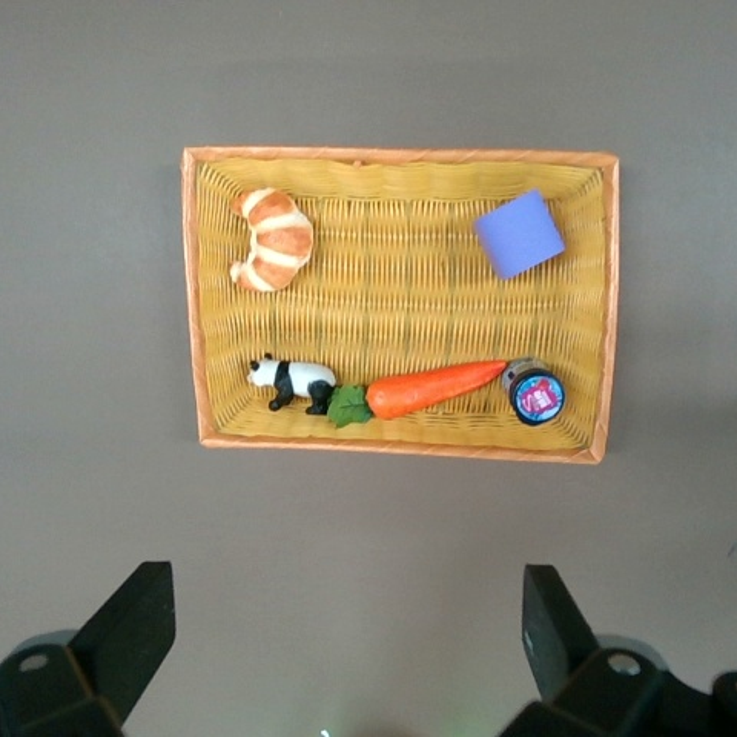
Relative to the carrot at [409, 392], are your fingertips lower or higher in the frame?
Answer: Lower
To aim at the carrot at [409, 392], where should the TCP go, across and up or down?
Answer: Right: 1.3 inches, up: 0.3 inches
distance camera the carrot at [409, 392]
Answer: Roughly 23.6 inches
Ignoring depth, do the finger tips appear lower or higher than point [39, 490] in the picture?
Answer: Lower
